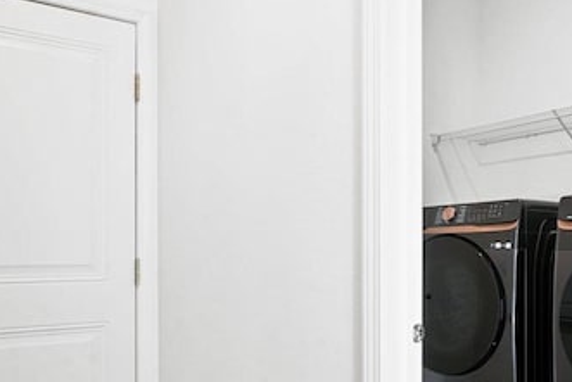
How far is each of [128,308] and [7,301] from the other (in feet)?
1.41

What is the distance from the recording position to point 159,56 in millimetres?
2457

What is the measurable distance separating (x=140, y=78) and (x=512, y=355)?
1744 mm

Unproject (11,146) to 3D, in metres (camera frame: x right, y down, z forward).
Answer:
(-0.95, -0.15, 2.15)

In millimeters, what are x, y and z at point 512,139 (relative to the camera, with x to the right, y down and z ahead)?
(1159, -260, 3145)

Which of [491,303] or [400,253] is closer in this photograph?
[400,253]

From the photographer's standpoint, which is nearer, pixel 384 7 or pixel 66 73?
pixel 384 7

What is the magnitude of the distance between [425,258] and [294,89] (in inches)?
47.5

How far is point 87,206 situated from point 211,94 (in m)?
0.66

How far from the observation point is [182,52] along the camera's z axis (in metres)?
2.26

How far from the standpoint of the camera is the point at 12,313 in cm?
211

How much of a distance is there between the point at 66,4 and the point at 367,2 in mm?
1363

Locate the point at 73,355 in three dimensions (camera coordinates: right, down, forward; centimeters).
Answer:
(-78, 60, 220)

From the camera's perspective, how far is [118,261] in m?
2.32

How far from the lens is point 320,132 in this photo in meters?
1.52

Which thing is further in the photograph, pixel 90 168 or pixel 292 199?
pixel 90 168

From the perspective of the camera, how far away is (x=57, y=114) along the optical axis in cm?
224

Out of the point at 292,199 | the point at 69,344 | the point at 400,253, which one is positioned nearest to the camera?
the point at 400,253

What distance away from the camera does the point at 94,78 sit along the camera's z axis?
2.33 m

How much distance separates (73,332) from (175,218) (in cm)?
56

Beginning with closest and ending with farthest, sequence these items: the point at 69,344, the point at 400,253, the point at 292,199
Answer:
the point at 400,253 < the point at 292,199 < the point at 69,344

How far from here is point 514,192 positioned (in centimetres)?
313

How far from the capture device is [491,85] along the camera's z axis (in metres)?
3.31
